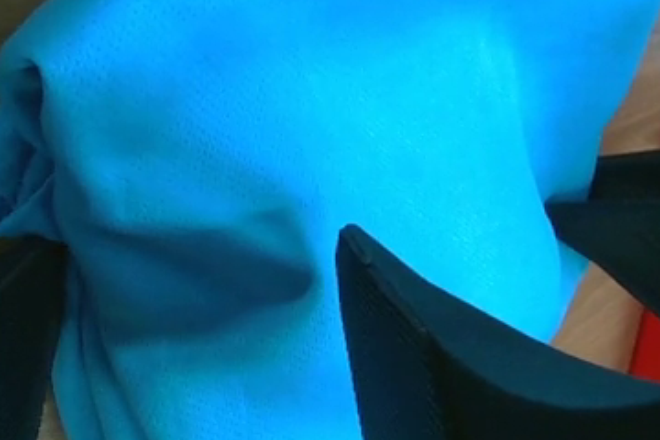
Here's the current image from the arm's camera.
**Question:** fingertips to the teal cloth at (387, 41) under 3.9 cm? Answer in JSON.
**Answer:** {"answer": false}

